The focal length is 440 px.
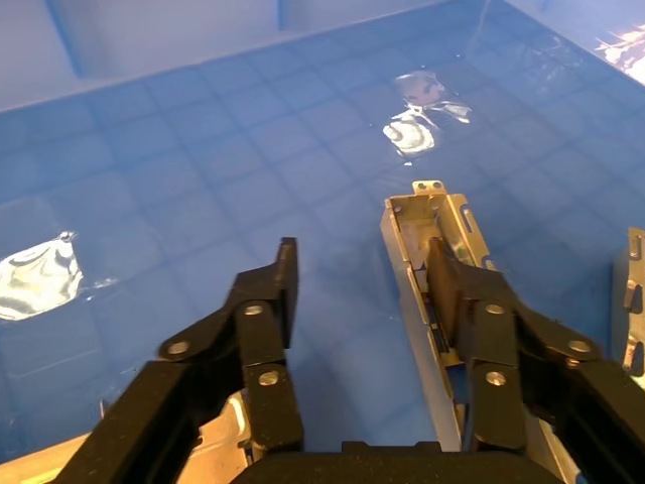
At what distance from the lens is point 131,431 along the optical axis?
0.263 feet

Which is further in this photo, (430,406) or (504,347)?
(430,406)

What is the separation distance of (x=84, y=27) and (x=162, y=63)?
1.77 inches

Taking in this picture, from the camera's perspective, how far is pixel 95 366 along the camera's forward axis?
165mm

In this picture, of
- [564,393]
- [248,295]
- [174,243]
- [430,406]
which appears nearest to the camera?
[564,393]

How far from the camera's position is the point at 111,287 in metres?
0.184

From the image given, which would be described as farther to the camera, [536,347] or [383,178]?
[383,178]

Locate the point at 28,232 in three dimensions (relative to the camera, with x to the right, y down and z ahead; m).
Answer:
(-0.131, -0.004, 0.199)

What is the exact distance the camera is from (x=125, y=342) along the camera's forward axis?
0.559 feet

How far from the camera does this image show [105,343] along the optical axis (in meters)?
0.170

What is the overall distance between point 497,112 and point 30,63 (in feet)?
0.855

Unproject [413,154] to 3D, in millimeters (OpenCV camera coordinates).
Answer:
(50, -48, 240)

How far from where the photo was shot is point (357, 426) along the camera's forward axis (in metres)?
0.156

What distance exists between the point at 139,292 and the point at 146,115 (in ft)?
0.375

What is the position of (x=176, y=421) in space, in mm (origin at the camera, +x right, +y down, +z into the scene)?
(-31, 38, 92)

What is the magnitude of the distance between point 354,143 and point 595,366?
175mm

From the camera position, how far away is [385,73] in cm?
28.3

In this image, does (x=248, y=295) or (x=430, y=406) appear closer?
(x=248, y=295)

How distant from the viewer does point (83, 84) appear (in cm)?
25.3

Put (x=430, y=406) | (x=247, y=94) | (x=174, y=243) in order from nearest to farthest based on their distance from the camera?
(x=430, y=406) < (x=174, y=243) < (x=247, y=94)

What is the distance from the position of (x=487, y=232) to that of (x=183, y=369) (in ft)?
0.528

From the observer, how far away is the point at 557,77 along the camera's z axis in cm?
29.2
